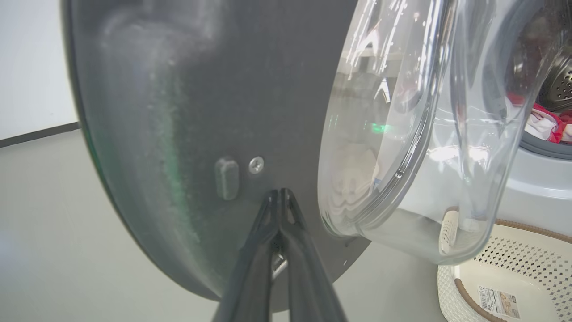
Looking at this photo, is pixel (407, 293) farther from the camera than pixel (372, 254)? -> No
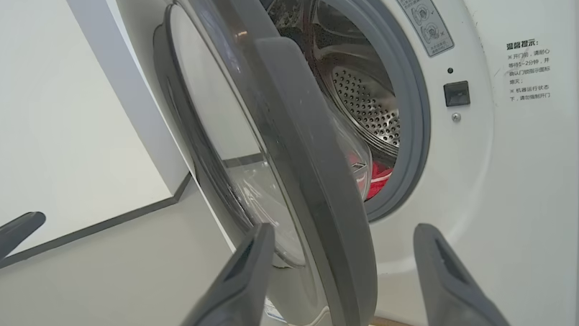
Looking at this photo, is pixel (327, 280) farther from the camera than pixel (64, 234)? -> No
